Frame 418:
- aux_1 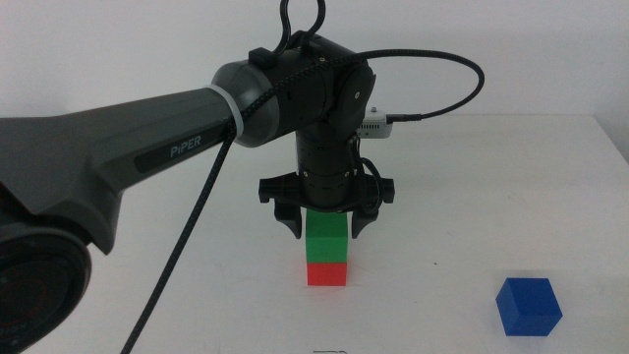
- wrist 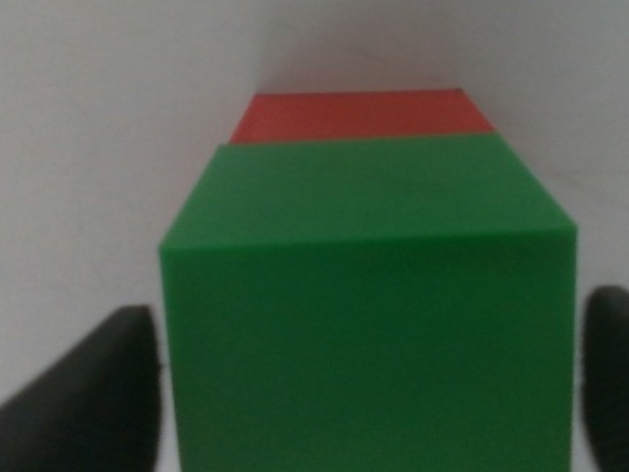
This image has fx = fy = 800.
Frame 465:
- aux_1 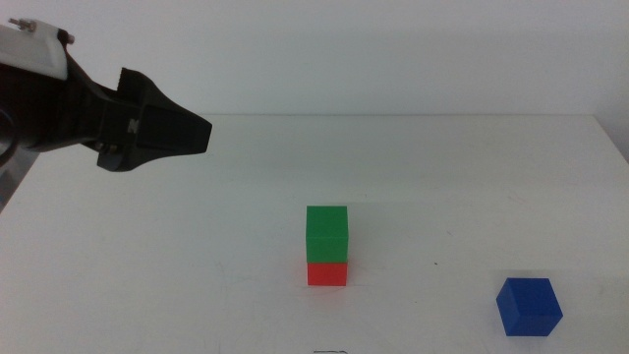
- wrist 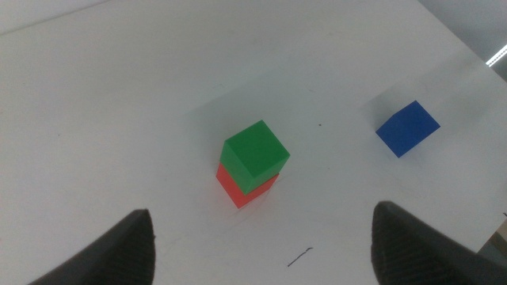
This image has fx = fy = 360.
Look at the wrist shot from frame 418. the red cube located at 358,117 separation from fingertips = 6.1 centimetres
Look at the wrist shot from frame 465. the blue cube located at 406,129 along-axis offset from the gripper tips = 36.2 centimetres
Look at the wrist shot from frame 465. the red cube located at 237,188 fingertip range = 28.8 centimetres
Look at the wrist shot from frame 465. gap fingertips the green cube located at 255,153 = 23.6 centimetres
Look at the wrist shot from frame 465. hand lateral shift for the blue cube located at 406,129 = 20.4 centimetres right
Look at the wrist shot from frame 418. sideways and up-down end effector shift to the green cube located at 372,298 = 0.2 centimetres left, 2.0 centimetres up
